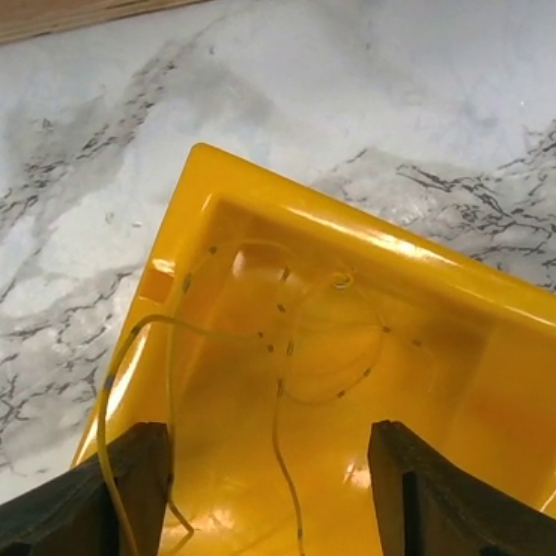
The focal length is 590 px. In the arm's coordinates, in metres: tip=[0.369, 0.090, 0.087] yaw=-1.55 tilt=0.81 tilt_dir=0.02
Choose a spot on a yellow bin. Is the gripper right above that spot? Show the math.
Yellow bin: at (486, 371)
Where the gripper would land: (276, 401)
Error right in the image ≈ 0.074 m
Error up in the image ≈ 0.010 m
Image right, in the arm's axes = (cos(yaw), sin(yaw)) = (cos(-1.55), sin(-1.55)) = (0.021, -1.000)
Image up, in the arm's axes = (-sin(yaw), cos(yaw)) = (1.000, 0.021)
Move = error right × image right + error up × image up = 0.074 × (0.021, -1.000) + 0.010 × (1.000, 0.021) = (0.012, -0.074) m
Goal = tip + move = (0.369, 0.090) + (0.012, -0.074) = (0.381, 0.016) m
Distance to move = √(0.012² + (-0.074)²) = 0.075 m
Lined up (within 0.02 m)? 0.075 ≥ 0.02, so no
